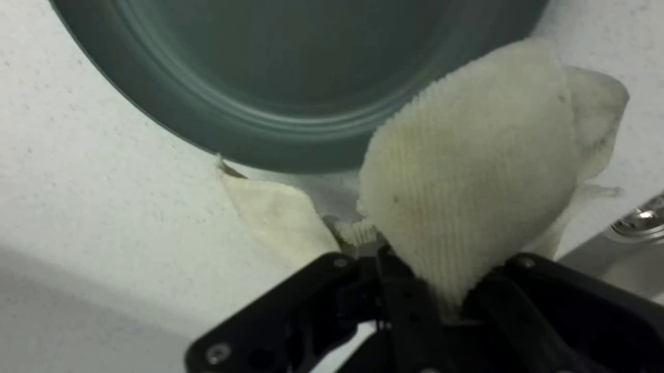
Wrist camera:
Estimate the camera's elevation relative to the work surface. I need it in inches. The camera is at 9.3 in.
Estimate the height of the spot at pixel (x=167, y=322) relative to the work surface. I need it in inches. It's 0.0 in up.
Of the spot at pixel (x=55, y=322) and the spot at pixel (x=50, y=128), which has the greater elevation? The spot at pixel (x=55, y=322) is higher.
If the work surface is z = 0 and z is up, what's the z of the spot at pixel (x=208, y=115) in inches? Its height is 0.7 in.
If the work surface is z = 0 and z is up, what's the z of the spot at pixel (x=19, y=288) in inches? Its height is 0.6 in.
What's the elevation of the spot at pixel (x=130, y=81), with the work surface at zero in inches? It's 1.2 in up.
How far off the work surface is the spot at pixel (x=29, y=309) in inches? It's 1.2 in up.
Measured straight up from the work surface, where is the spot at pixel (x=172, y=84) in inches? It's 0.6 in up.
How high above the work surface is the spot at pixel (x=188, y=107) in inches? It's 0.8 in up.
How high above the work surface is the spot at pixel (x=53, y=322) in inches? It's 1.4 in up.
